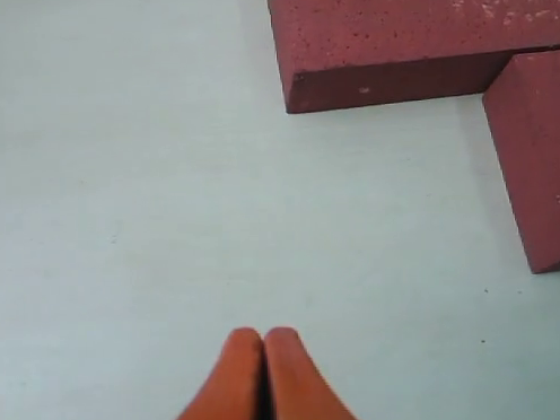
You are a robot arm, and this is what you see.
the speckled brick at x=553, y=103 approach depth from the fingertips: 21.6 cm.
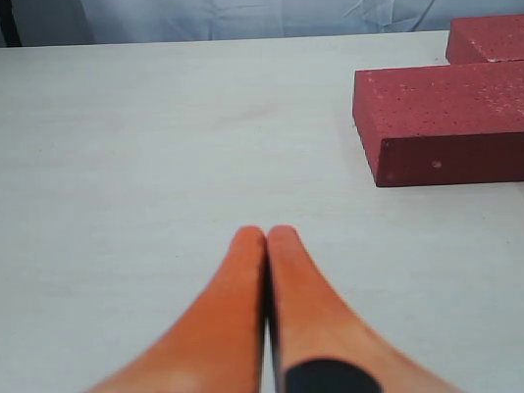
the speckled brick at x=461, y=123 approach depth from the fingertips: 26.1 cm.
